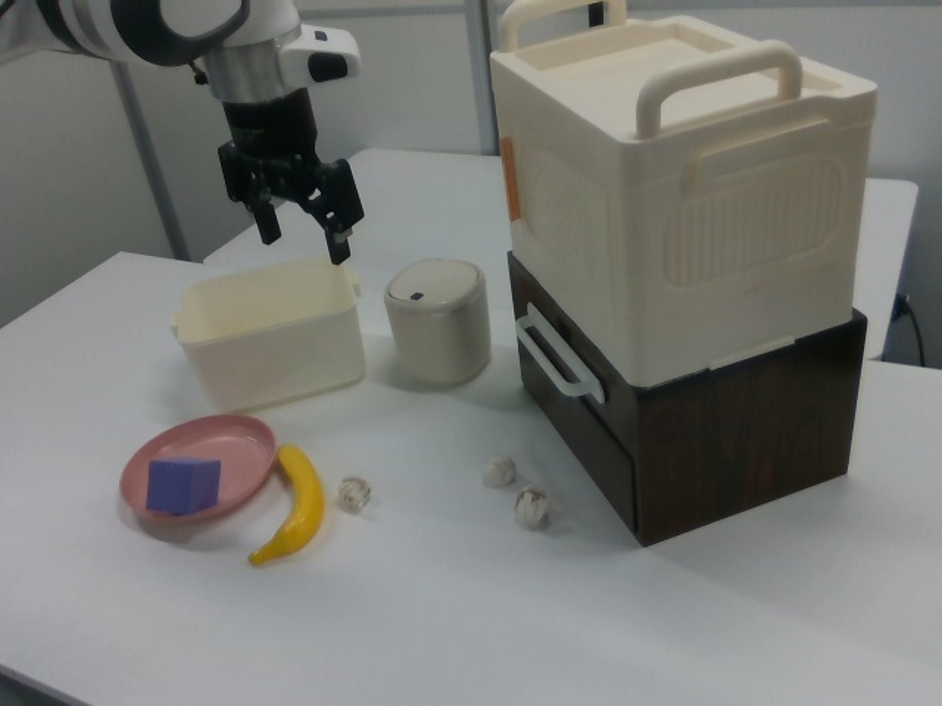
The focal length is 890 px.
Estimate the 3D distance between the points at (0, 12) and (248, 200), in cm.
26.9
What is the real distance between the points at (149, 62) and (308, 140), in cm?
16.8
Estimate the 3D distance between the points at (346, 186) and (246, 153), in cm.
9.1
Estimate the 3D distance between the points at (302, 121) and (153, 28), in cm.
17.1
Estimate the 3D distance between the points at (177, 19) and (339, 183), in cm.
20.2
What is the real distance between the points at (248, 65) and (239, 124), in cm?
6.0
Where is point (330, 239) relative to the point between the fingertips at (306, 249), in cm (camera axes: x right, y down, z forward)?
3.1, -0.4, -4.9
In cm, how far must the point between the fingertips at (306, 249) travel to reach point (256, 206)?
6.2
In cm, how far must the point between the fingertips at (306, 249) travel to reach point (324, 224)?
6.7
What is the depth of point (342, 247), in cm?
83.9
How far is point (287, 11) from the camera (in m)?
0.73
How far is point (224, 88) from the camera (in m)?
0.74
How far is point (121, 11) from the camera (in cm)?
61.7
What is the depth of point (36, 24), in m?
0.68
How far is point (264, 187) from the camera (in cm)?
83.6
